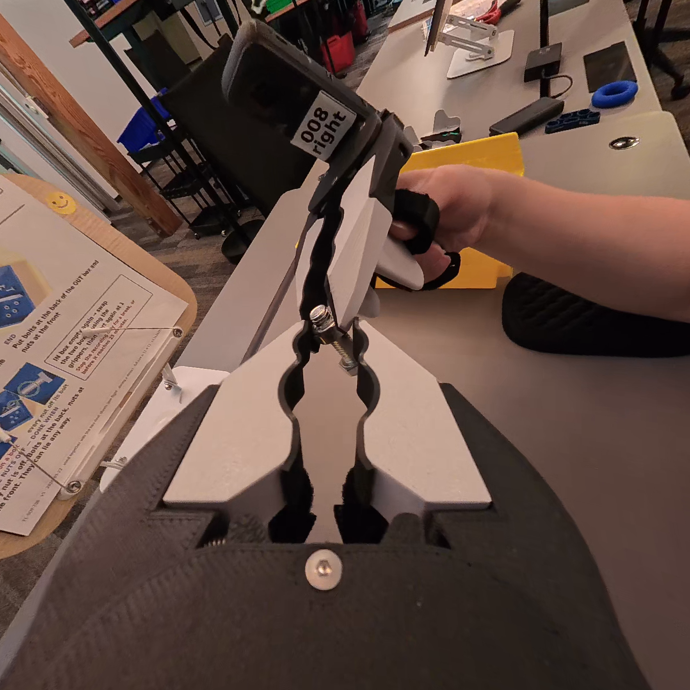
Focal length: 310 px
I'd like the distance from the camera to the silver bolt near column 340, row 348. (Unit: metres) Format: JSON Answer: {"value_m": 0.145}
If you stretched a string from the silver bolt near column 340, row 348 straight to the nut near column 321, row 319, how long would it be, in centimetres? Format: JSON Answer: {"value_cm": 1.6}
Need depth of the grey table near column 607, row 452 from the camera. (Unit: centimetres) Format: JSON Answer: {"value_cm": 29.4}
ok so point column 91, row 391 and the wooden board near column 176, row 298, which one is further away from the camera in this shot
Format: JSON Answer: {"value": "wooden board near column 176, row 298"}
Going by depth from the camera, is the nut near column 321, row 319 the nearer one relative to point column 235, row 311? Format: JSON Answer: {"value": true}
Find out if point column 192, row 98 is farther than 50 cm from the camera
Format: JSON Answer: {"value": true}
